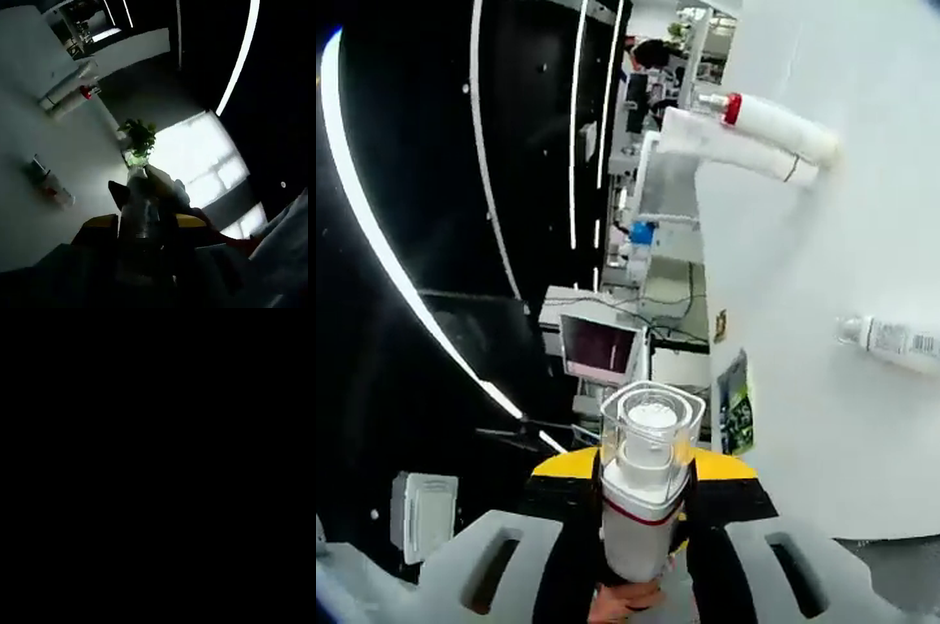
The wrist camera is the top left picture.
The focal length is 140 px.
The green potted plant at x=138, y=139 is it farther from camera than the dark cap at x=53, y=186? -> Yes
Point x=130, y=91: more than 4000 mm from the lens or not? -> No
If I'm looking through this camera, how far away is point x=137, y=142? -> Roughly 1188 mm.
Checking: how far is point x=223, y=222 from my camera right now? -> 2256 mm, roughly.
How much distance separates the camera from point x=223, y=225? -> 2237 mm or so.
